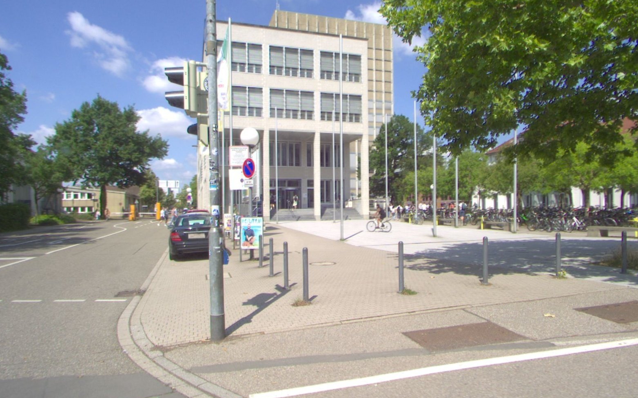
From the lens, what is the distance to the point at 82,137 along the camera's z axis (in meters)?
58.7

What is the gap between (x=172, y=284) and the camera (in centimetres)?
845

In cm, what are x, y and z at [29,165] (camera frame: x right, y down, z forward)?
(-3021, -337, 4151)

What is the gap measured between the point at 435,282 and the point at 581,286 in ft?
7.85

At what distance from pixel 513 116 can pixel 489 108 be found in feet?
1.38

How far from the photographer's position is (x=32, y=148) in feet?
117

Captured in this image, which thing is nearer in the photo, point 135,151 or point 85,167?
point 85,167

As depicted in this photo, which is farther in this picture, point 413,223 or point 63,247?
point 413,223

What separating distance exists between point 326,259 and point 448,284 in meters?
5.14

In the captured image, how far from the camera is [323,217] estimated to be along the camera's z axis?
140ft

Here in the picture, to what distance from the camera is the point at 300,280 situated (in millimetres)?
8364

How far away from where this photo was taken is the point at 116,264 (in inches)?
459

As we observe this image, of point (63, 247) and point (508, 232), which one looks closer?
point (63, 247)

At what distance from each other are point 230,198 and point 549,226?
3219 cm

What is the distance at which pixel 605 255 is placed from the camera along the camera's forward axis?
11.3m

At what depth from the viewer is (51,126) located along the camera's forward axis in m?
62.3

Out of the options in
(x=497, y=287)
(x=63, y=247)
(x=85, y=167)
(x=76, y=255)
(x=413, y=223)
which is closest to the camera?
(x=497, y=287)

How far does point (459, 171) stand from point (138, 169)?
5803 centimetres

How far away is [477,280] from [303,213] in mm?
35516

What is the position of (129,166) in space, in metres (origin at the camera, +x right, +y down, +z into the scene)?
(-33.82, -5.57, 71.23)

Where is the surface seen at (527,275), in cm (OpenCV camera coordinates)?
(420, 150, 809)

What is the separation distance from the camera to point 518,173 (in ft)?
91.8

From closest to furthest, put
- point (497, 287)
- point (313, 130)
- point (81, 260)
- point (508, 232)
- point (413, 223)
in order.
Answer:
1. point (497, 287)
2. point (81, 260)
3. point (508, 232)
4. point (413, 223)
5. point (313, 130)
